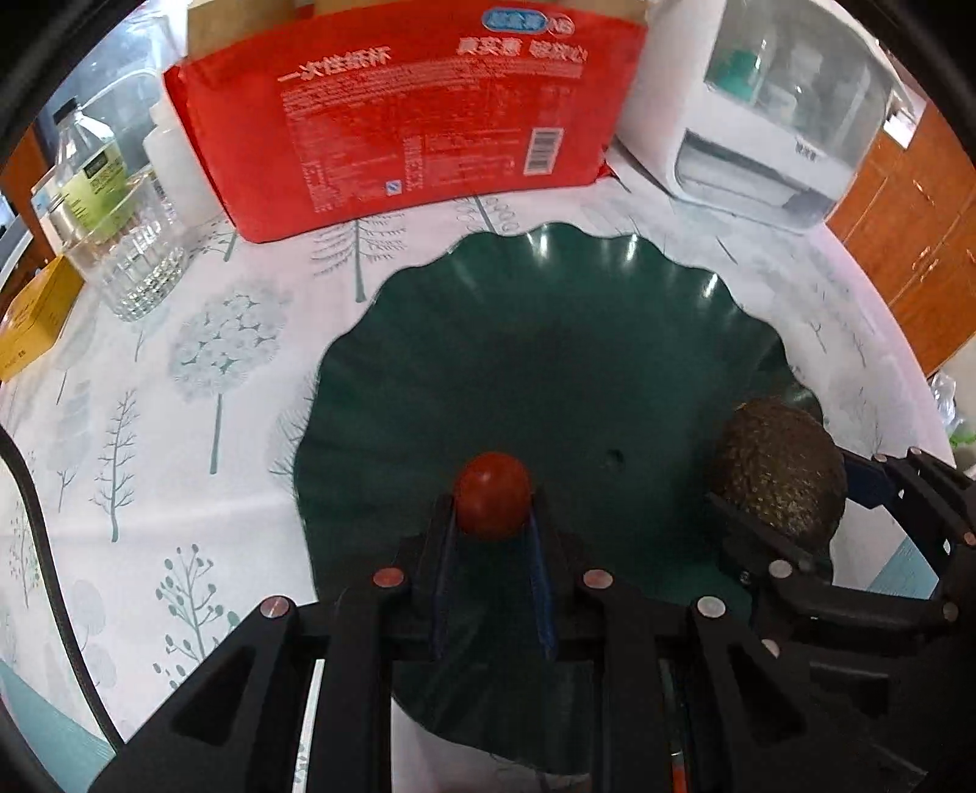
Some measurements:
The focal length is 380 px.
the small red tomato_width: 2 cm
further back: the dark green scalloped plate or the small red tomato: The dark green scalloped plate
